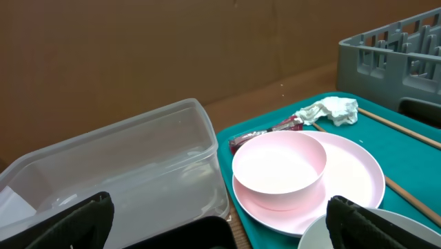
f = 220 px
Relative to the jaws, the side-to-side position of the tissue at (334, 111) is 8in to the right.
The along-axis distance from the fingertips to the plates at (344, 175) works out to 6in.
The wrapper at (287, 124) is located 12in from the end effector's fingertips.
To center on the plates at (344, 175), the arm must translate right.
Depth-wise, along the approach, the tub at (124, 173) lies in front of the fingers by 11in.
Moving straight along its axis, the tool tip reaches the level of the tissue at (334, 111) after 11in.
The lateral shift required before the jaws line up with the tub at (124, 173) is 7in to the left.
